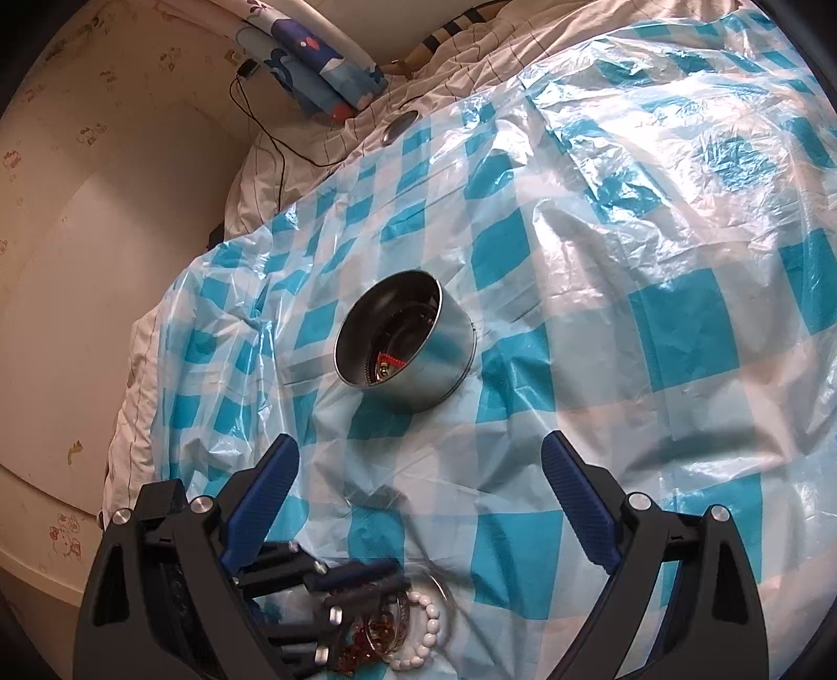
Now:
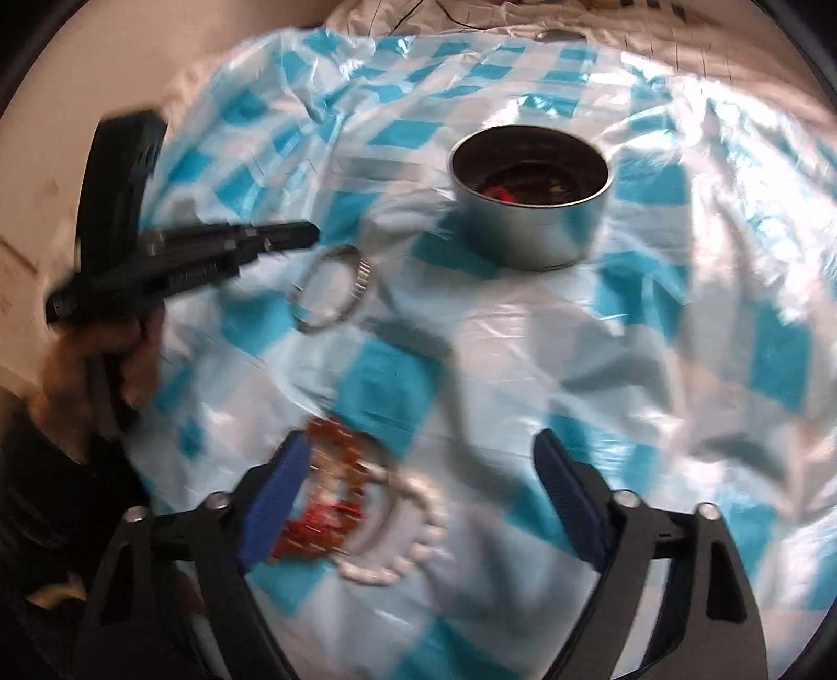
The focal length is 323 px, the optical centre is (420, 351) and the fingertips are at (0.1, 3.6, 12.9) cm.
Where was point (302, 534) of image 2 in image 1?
[358, 650]
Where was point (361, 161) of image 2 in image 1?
[296, 367]
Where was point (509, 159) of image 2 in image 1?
[376, 324]
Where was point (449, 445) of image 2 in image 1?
[423, 563]
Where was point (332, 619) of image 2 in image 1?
out of view
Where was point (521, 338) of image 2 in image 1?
[436, 471]
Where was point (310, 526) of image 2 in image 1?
[361, 644]
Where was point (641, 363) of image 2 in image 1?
[525, 446]
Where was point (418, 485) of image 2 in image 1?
[416, 595]
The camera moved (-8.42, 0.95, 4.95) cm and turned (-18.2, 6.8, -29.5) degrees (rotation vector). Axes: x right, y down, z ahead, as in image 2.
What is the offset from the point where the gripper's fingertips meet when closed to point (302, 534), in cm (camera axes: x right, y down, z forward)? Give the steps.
In image 1: (358, 650)
Lens distortion: too large to triangulate
Depth by eye ~ 13.2 cm
Right of the camera ~ -5.8 cm
Down from the camera ~ 8.9 cm
Offset = (right, down, depth) - fingertips = (-5.8, 8.9, 13.2) - (0.1, 3.6, 12.9) = (-5.9, 5.3, 0.3) cm
Between the fingers? no
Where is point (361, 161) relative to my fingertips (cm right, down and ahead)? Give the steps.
In image 1: (296, 367)
Lens distortion: large, but it mostly cancels out here
Corrected for the turn = (296, 367) rotated by (18.2, -6.8, 29.5) degrees = (278, 181)
Disparity in x = 278 - 361 = -83 px
Pixels from centre = 278 - 420 = -142 px
Depth = (focal length * move right - pixels from centre * move ahead) / disparity = (323 * (-8.42) - (-142) * 4.95) / (-83) = (-2719.66 - (-702.9)) / (-83) = -2016.76 / (-83) = 24.3 cm
Right of the camera ~ -5.1 cm
Down from the camera ~ -16.6 cm
Offset = (right, down, depth) - fingertips = (-5.1, -16.6, 24.3) - (0.1, 3.6, 12.9) = (-5.2, -20.2, 11.4) cm
Between the fingers? no
